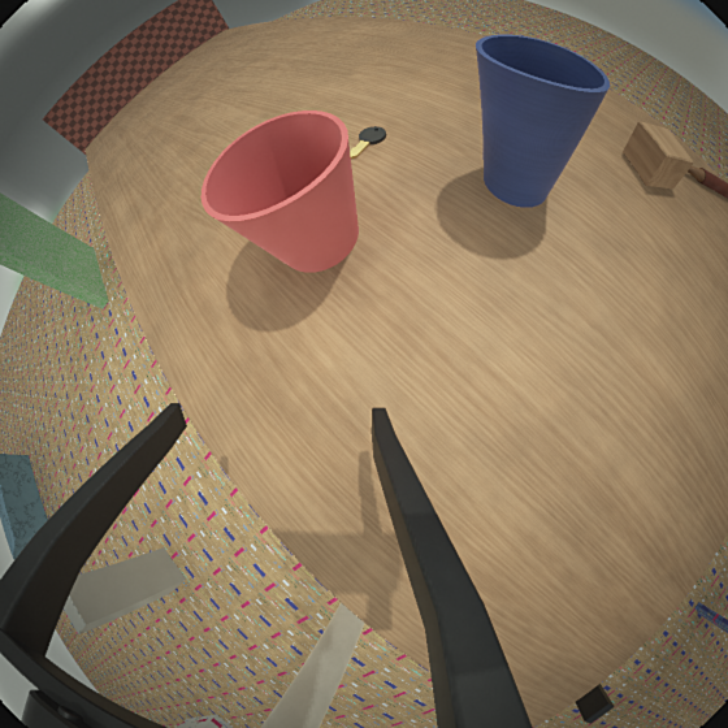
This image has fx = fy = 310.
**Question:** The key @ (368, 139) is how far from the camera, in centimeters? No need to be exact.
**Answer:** 20cm

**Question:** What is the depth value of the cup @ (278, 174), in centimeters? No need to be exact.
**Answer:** 17cm

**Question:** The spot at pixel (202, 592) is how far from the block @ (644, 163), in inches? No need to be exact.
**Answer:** 65in

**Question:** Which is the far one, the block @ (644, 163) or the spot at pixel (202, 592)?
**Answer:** the spot at pixel (202, 592)

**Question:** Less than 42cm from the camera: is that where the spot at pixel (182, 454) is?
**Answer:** no

